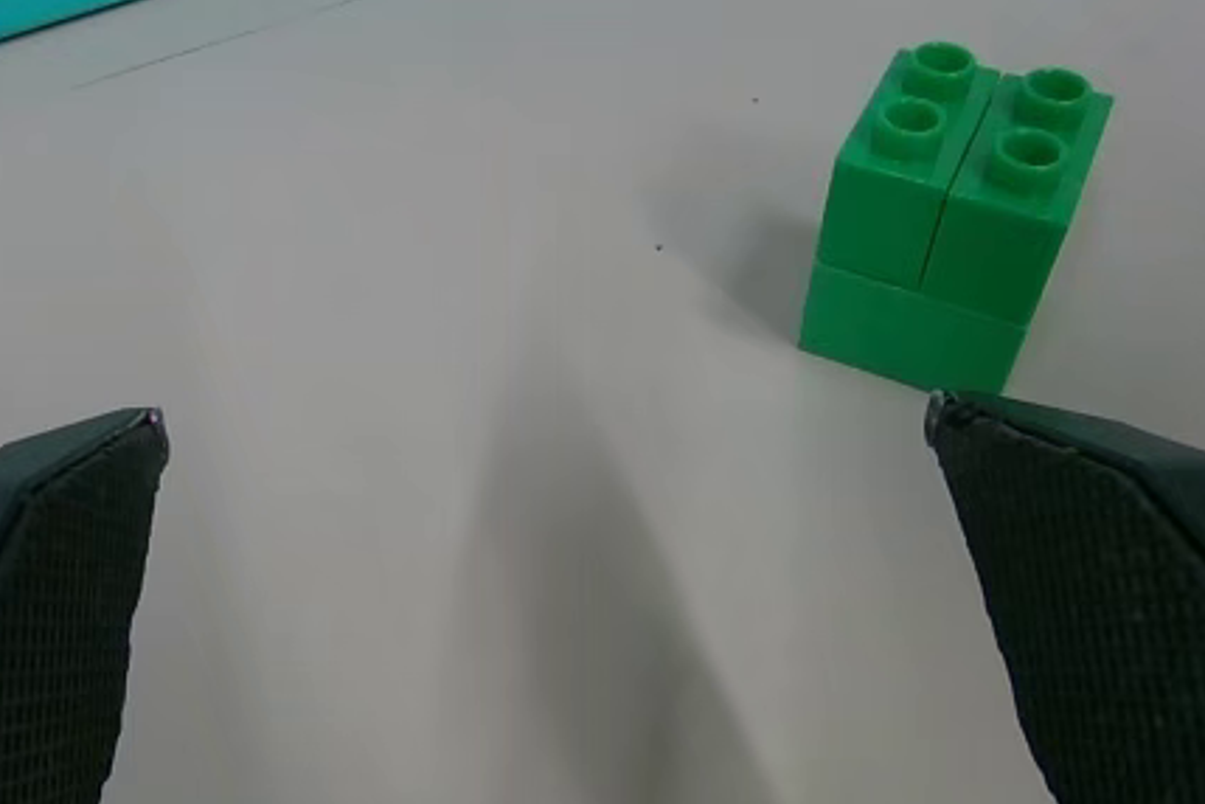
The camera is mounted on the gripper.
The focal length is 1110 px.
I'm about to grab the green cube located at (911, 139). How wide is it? around 0.6 inches
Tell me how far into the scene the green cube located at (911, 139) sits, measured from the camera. around 5.8 inches
